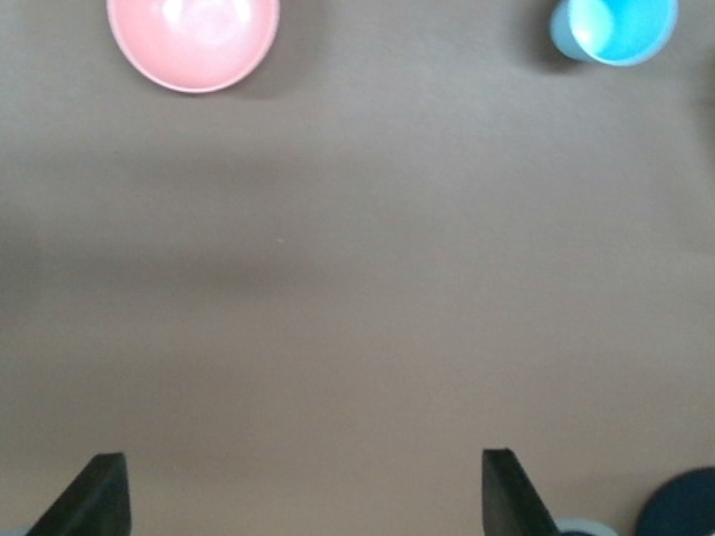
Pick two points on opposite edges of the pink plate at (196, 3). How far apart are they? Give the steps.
Physical size ≈ 13.5 cm
Endpoints: (108, 3), (279, 3)
Size in the image = 279 - 108 = 171 px
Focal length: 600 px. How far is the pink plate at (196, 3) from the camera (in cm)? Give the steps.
Depth = focal length · physical size / size in the image = 600 · 13.5 / 171 = 47.4 cm
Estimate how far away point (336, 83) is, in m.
0.538
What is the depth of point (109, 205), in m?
0.564
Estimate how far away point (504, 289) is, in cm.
57.1
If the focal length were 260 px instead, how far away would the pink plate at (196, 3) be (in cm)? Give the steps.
Depth = focal length · physical size / size in the image = 260 · 13.5 / 171 = 20.5 cm
